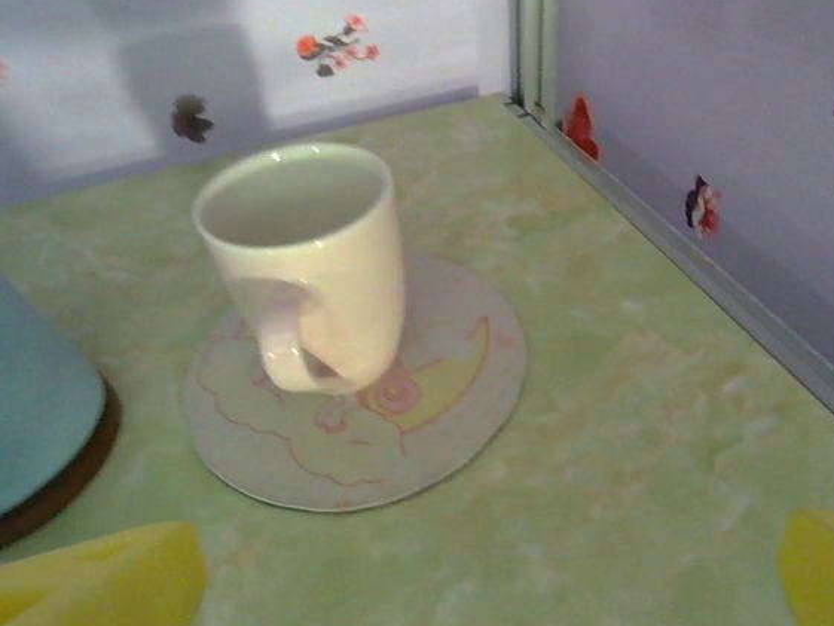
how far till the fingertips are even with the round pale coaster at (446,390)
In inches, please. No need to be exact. Roughly 7 inches
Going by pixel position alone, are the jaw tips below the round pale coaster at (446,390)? Yes
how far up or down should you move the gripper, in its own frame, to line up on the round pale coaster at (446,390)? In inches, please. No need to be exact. Down by 3 inches
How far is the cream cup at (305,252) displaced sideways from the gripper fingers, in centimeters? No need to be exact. Left by 7 centimeters
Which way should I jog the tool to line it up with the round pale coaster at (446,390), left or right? Left
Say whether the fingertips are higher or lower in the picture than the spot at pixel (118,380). Lower
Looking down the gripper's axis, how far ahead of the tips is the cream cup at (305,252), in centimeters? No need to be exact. Roughly 13 centimeters
